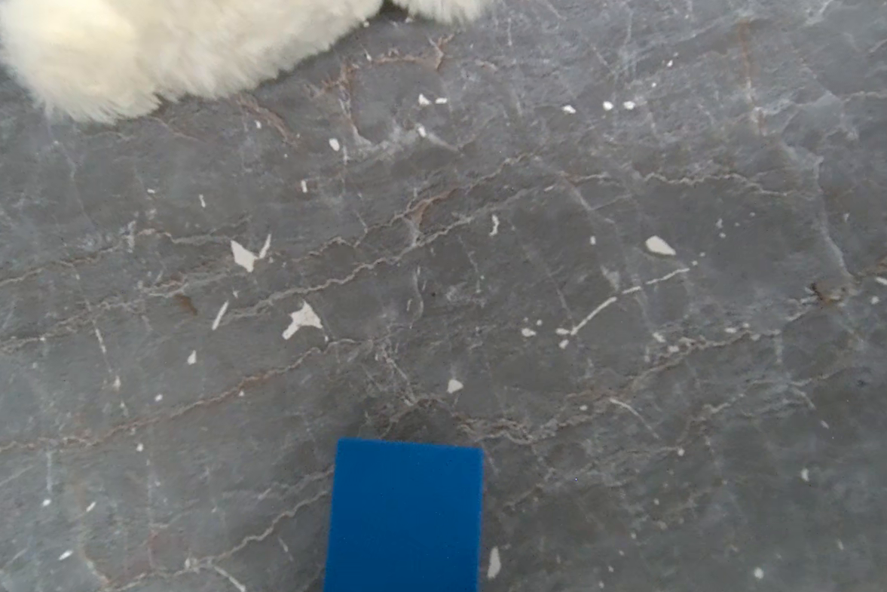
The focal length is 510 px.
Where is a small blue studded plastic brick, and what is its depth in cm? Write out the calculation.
Pixel: (401, 573)
Opposite edges: (328, 552), (480, 564)
Span in pixels = sqrt((480 - 328)^2 + (564 - 552)^2) = 152 px
Physical span ≈ 3.1 cm
Depth = focal length * physical span / span in pixels = 510 * 3.1 / 152 = 10.4 cm
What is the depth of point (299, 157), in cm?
15.0
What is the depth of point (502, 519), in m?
0.137
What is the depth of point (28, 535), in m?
0.125
